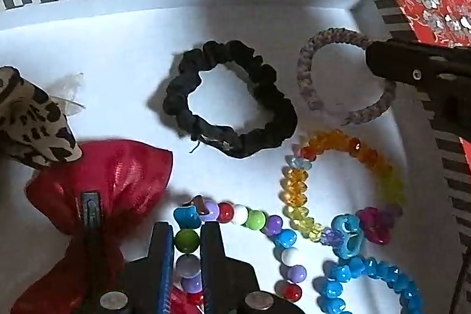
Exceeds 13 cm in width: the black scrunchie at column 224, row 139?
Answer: No
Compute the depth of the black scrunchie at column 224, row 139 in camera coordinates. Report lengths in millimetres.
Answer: 164
